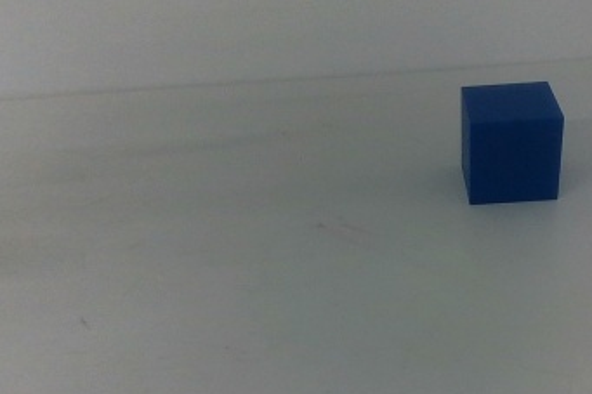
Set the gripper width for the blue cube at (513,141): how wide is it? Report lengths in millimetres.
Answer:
About 55 millimetres across.
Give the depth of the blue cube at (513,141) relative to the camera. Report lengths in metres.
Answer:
Roughly 0.426 metres.
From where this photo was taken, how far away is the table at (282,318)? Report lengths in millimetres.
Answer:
Maybe 374 millimetres.
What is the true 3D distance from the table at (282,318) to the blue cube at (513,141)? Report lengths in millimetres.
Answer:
Roughly 160 millimetres.
